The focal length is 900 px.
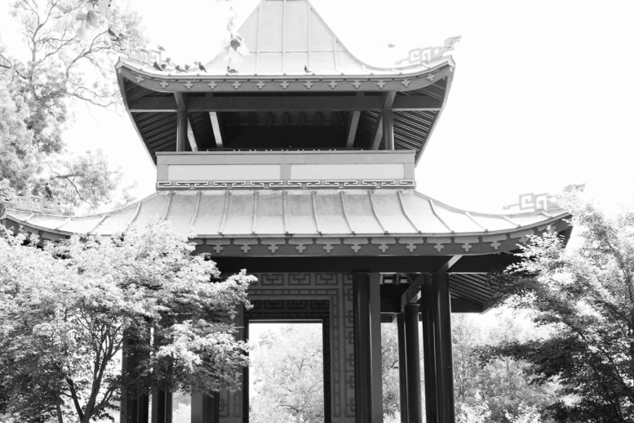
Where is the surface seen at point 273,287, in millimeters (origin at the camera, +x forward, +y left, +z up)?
(15310, 737, -1282)

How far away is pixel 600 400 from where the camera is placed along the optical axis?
12.8 metres

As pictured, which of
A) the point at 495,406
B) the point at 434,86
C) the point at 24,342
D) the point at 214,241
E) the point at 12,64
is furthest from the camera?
the point at 495,406

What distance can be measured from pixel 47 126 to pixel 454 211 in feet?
55.1

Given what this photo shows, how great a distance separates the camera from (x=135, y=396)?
11853 mm

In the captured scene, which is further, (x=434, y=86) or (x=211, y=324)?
(x=434, y=86)

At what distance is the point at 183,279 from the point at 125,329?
0.98 m

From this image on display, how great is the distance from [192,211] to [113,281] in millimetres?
3438

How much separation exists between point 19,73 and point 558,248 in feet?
64.5

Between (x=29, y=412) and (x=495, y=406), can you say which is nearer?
(x=29, y=412)

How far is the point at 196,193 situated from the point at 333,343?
3.38m

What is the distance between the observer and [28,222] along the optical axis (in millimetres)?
13362

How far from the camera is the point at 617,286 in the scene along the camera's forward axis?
1250 cm

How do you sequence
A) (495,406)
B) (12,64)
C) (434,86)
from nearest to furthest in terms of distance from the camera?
(434,86), (12,64), (495,406)

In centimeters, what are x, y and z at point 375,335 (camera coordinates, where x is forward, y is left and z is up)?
(1435, -92, -195)

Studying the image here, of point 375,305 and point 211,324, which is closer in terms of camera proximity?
point 211,324

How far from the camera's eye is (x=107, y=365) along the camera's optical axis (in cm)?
1159

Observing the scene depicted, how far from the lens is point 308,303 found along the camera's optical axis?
683 inches

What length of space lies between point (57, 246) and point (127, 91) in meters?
4.69

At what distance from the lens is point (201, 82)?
15.1m

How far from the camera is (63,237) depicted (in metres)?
13.3

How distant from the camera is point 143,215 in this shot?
46.9 ft

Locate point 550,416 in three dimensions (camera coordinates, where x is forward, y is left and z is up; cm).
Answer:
(1364, -345, -303)
